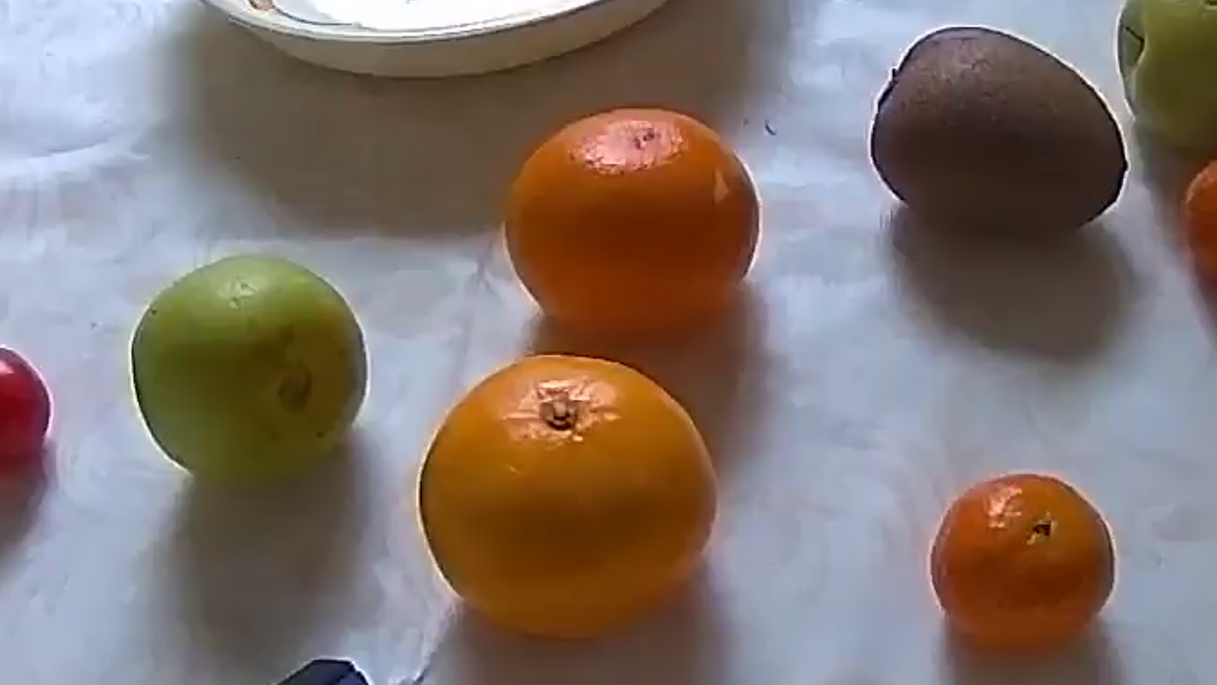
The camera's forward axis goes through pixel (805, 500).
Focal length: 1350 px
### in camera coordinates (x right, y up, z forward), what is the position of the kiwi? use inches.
(1.9, 2.1, 12.6)

